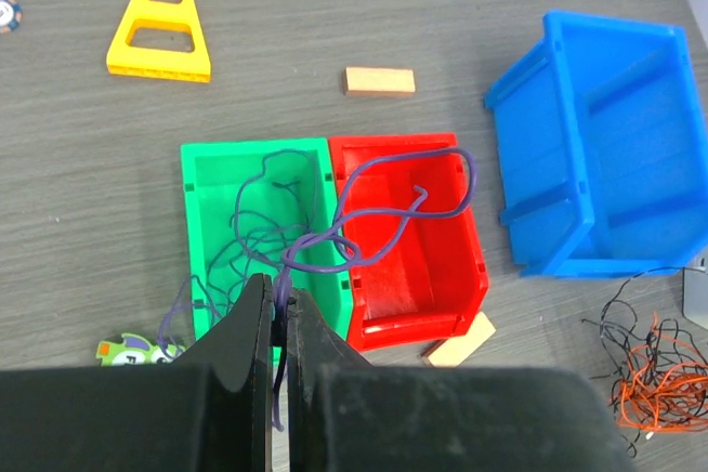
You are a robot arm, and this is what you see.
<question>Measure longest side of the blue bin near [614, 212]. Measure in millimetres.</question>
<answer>251 millimetres</answer>
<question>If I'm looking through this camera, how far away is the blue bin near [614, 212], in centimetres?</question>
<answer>51 centimetres</answer>
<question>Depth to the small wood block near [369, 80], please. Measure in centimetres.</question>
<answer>49 centimetres</answer>
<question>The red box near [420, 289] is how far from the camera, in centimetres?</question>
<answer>46 centimetres</answer>
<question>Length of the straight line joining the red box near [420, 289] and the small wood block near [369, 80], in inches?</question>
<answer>9 inches</answer>
